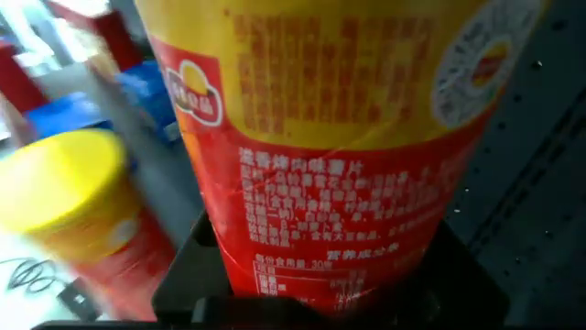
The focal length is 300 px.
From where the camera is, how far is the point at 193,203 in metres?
0.430

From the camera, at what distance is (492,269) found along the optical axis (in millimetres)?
319

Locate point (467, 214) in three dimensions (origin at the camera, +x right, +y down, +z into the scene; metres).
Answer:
(0.184, 0.052, 0.312)

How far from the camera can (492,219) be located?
0.295 m

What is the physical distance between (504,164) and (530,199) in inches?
1.46

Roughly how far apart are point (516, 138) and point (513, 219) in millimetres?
83

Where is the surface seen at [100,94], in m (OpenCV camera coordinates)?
(-0.431, -0.157, 0.668)

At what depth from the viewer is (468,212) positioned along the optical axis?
311 mm

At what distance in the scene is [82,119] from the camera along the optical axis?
1.428 ft

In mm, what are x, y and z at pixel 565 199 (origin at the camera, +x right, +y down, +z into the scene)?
(221, 28, 241)

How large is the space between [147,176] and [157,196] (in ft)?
0.170

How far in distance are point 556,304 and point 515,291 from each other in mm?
32

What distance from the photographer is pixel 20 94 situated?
485 mm

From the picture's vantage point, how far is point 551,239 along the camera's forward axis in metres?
0.263

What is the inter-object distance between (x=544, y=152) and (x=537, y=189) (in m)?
0.035

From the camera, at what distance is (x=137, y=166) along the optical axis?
0.494 m

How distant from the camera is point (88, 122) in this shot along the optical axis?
42.7cm

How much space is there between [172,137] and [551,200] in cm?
49.2
